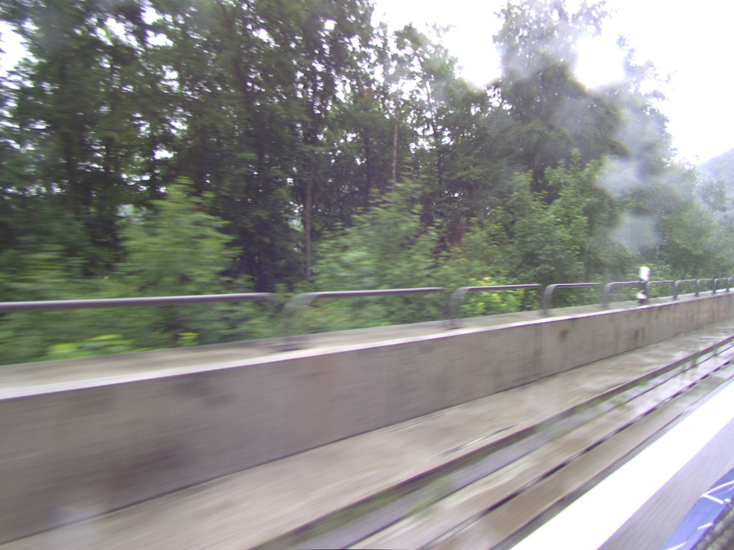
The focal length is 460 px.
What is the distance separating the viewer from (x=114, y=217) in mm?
15685

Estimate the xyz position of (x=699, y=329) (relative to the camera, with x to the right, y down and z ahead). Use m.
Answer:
(7.43, 1.17, 10.47)

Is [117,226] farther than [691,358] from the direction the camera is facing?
Yes

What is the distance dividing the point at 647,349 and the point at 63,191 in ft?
59.8

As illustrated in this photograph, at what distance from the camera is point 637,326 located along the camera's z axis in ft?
25.6

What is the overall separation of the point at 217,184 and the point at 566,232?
41.7 ft

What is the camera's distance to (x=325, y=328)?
27.6 ft

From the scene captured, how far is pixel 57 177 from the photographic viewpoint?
17.0 metres

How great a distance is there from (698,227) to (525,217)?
77.4ft

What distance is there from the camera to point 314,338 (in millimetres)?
9524

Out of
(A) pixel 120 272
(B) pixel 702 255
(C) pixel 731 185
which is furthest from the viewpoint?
(C) pixel 731 185

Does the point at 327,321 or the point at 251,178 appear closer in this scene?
the point at 327,321

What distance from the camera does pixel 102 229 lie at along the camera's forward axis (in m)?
17.4

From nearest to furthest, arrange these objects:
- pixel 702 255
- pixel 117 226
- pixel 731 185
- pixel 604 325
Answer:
pixel 604 325 < pixel 117 226 < pixel 702 255 < pixel 731 185

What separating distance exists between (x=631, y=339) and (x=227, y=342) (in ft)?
23.6

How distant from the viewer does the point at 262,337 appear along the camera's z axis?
35.1 feet

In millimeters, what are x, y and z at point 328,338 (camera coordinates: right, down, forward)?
(-691, 1068, 8020)

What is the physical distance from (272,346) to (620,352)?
664cm

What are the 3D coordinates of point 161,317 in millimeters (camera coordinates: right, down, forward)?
(-3810, 765, 8315)

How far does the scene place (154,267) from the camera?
779cm

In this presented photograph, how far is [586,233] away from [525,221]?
3.21m

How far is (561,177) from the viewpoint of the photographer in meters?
18.9

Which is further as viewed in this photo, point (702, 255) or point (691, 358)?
point (702, 255)
